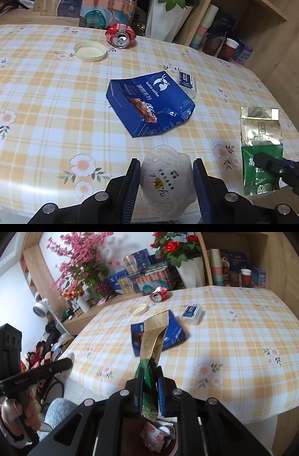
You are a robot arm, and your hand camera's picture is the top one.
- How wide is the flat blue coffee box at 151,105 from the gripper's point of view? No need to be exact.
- roughly 16 cm
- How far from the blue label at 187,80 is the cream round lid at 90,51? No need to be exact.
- roughly 27 cm
